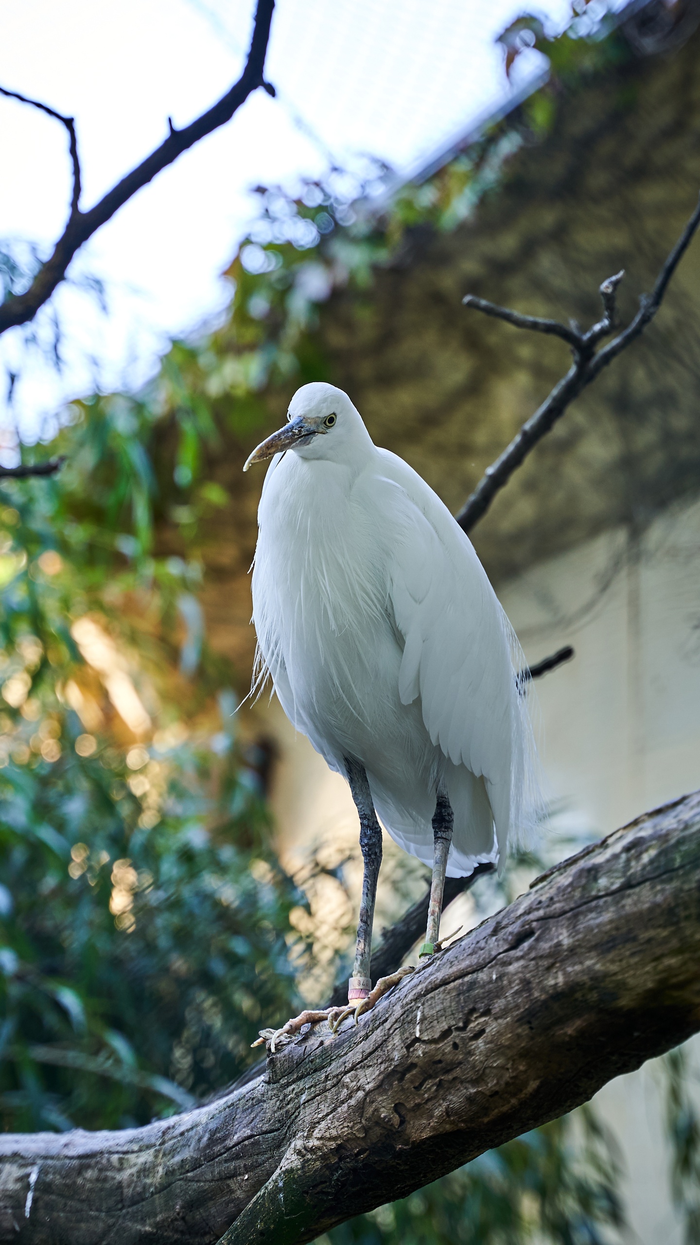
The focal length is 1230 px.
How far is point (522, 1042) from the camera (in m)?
0.549
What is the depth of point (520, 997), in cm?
54.9
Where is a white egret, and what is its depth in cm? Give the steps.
Position in the image: (389, 652)
Opposite edges: (304, 389), (433, 946)
Apparent size = √((433 - 304)² + (946 - 389)²) = 572 px
Physical size ≈ 37.0 cm
Distance from the camera = focal length · physical size / apparent size = 1230 · 37.0 / 572 = 79.6 cm
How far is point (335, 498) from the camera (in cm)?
77.3
